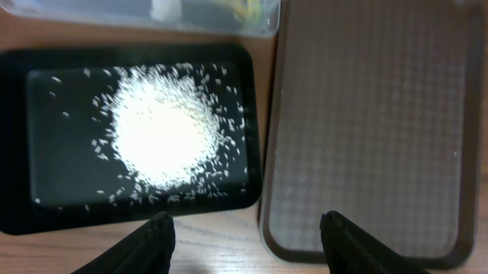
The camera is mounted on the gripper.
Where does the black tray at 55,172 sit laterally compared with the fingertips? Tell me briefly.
Roughly 21.7 centimeters left.

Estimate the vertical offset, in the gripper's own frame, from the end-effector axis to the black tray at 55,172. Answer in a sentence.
Move the gripper 8.7 centimeters down.

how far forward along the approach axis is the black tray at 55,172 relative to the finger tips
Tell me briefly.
Still 16.2 centimeters.

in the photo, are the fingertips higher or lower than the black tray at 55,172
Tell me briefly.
The fingertips are lower in the photo.

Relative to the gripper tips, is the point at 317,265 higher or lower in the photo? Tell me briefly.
In the photo, the point at 317,265 appears lower than the gripper tips.

